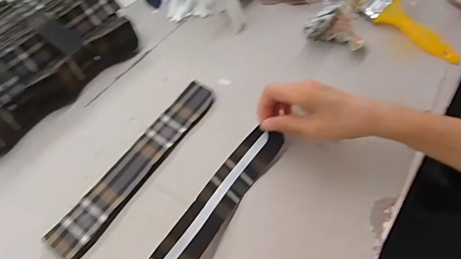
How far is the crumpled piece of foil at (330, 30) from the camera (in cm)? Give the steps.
Opposite edges: (307, 38), (362, 38)
True size: about 8.0 cm
Size in the image = 362 - 307 = 55 px
Focal length: about 340 px
Depth = focal length * true size / size in the image = 340 * 8.0 / 55 = 49.5 cm
